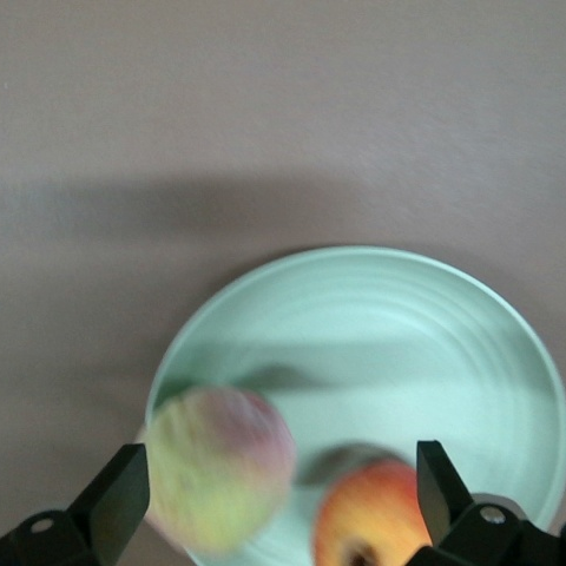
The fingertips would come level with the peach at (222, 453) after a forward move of 3.6 centimetres.
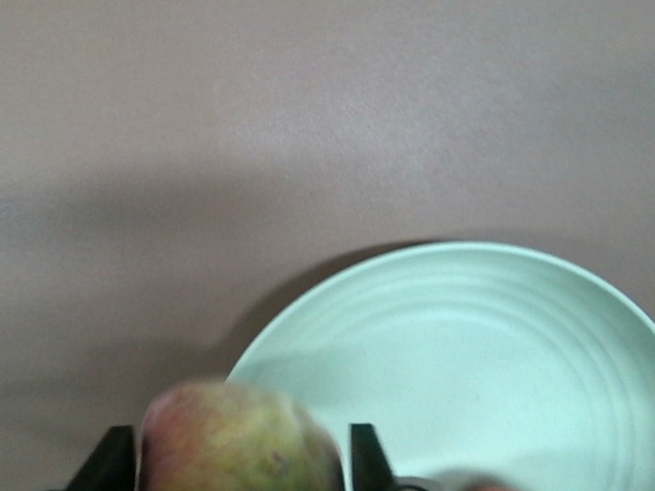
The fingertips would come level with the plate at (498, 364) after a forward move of 6.4 centimetres.
